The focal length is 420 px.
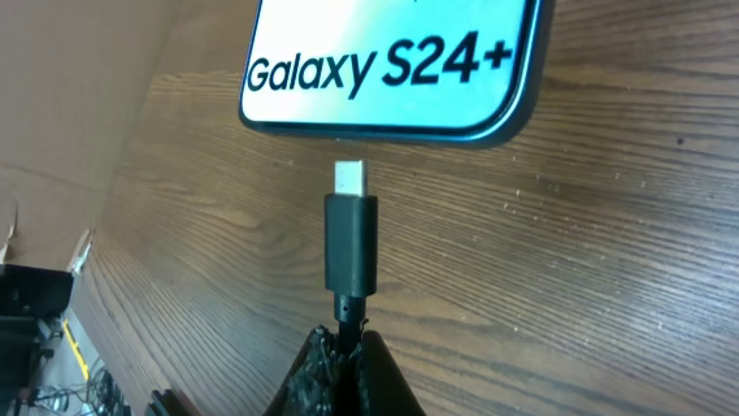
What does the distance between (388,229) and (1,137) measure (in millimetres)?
674

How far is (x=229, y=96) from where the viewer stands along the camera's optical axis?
535mm

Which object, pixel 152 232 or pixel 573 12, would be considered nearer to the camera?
pixel 573 12

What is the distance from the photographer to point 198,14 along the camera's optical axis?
68.2 centimetres

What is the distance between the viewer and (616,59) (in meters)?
0.241

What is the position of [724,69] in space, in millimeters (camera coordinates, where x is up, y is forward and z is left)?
(68, 208, -174)

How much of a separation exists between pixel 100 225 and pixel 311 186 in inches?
21.53

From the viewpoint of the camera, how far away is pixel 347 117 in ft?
0.261

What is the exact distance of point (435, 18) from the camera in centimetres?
7.2

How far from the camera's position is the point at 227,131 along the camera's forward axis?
51.4 cm

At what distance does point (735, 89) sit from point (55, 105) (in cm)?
83.8

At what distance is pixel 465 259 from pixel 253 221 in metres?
0.240

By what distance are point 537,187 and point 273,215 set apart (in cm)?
25.1

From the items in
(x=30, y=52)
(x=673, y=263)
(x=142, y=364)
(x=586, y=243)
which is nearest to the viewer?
(x=673, y=263)

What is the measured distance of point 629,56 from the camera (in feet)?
0.780

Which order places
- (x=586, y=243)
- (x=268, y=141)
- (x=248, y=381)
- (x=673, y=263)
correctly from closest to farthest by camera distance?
(x=673, y=263) → (x=586, y=243) → (x=248, y=381) → (x=268, y=141)

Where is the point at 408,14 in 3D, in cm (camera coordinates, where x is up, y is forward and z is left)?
(3.5, 7.5, -0.7)

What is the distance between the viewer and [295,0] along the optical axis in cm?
9.5

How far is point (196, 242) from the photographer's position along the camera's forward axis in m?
0.494

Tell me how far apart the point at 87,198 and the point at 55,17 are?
0.299 meters

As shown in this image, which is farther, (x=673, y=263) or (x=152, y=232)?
(x=152, y=232)

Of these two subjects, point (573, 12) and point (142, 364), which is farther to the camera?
point (142, 364)

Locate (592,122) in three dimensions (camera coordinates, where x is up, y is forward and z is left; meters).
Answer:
(0.049, 0.241, -0.127)
